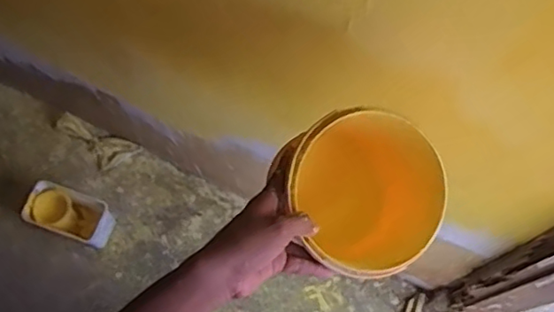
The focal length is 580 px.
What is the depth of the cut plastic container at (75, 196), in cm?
153.9
